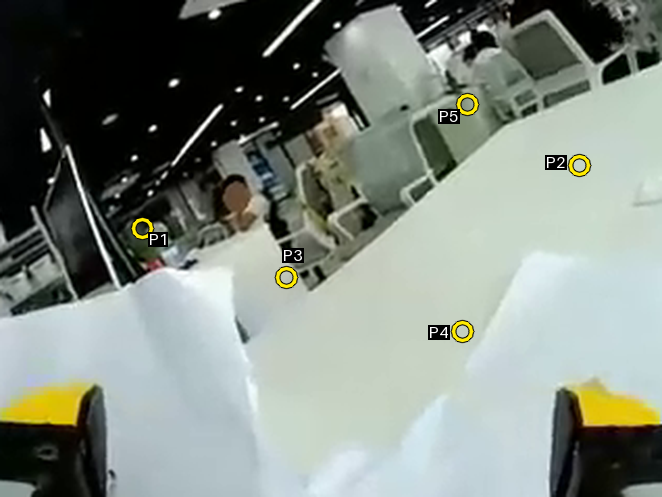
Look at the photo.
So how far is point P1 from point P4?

468 centimetres.

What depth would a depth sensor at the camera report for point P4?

33 centimetres.

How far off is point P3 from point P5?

208 centimetres.

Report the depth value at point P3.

217 centimetres.

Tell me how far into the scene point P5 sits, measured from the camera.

319 centimetres.

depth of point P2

48 centimetres.

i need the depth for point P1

448 centimetres.

